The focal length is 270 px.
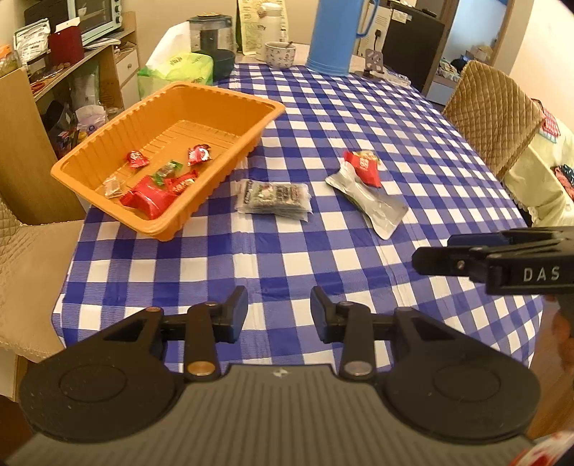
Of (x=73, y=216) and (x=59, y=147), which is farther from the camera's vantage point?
(x=73, y=216)

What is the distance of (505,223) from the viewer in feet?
1.224

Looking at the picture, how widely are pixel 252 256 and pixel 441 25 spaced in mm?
1348

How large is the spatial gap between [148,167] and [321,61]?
0.575 m

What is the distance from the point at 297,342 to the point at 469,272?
0.156 meters

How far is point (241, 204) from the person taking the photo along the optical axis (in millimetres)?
300

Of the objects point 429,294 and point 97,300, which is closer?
point 97,300

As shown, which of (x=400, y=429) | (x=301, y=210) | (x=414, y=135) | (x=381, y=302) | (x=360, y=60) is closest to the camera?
(x=400, y=429)

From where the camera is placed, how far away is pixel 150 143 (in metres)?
0.377

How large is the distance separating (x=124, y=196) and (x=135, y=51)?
130.9cm

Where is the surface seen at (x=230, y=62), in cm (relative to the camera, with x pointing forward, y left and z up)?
(52.8, 11.4, 38.1)

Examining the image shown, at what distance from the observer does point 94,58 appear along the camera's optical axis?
2.574ft

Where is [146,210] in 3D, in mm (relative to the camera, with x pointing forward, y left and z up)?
(272, 149, 18)

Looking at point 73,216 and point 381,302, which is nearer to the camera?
point 381,302

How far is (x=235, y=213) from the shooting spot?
0.306 m

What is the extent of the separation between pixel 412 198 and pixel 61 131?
1.188 m

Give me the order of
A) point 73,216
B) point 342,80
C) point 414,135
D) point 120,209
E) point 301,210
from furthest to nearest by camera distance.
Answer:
point 73,216 → point 342,80 → point 414,135 → point 301,210 → point 120,209

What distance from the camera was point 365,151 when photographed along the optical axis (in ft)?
1.326

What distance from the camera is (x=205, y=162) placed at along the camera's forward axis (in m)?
0.359

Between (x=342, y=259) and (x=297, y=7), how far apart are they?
1.362m

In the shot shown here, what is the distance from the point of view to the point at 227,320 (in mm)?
92

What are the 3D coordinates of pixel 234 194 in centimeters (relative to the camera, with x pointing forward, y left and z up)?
(32.5, 5.7, 4.0)

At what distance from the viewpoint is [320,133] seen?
44.0cm
